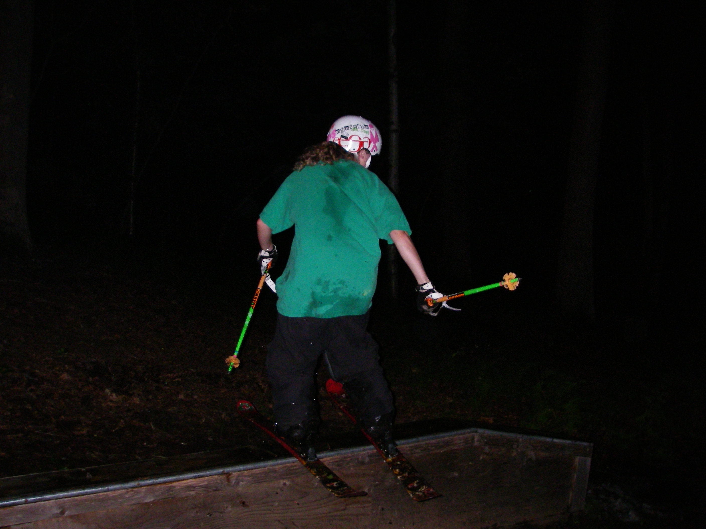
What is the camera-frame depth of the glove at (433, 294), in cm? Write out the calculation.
Opposite edges: (427, 282), (458, 311)
Actual size across the line of sight ≈ 19.3 cm
Size in pixels = √((458 − 427)² + (311 − 282)²) = 42 px
Focal length ≈ 770 px
Depth = focal length × actual size ÷ size in pixels = 770 × 19.3 ÷ 42 = 353.8 cm
